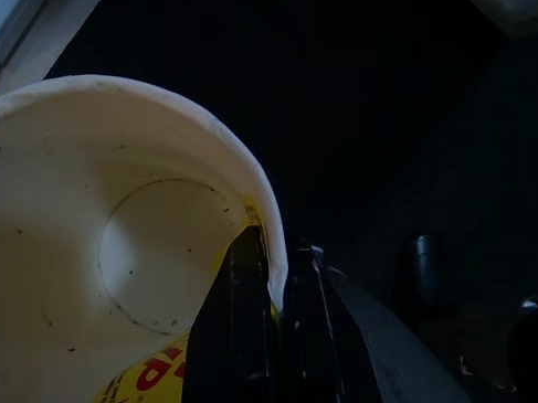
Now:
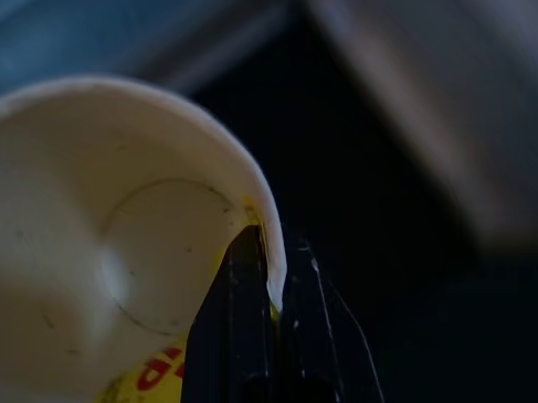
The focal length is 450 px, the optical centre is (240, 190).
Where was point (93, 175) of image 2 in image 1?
moved
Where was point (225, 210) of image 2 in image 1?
moved
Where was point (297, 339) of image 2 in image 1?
on the gripper
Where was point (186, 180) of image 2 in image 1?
moved
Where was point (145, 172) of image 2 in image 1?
moved
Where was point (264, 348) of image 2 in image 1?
on the gripper
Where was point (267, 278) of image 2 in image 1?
on the gripper
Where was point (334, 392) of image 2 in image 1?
on the gripper
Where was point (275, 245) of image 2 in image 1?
on the gripper
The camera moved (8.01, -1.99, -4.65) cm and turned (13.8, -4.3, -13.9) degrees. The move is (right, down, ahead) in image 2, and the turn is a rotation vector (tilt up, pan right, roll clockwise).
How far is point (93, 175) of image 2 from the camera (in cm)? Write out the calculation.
Same point in image 1: it moved, so can't triangulate
Depth ≈ 12.8 cm
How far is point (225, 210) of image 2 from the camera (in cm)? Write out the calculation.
Same point in image 1: it moved, so can't triangulate
Depth ≈ 13.2 cm
